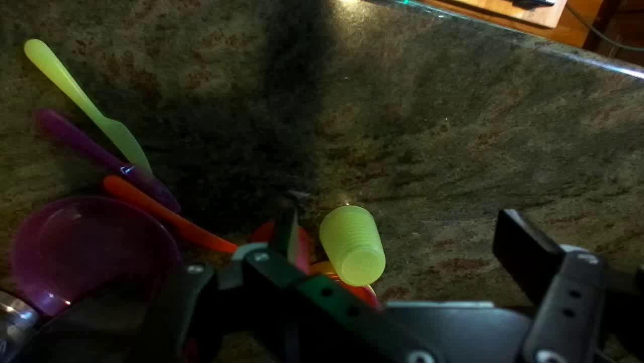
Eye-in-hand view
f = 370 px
Camera distance of the spot at (174, 311)?
=> The spot at (174, 311) sits about 91 millimetres away.
What's the range from the camera to the spot at (547, 147)?
=> About 473 millimetres from the camera.
Estimate the real-world distance between the spot at (618, 115) and the spot at (547, 147).
=> 97 millimetres or so.
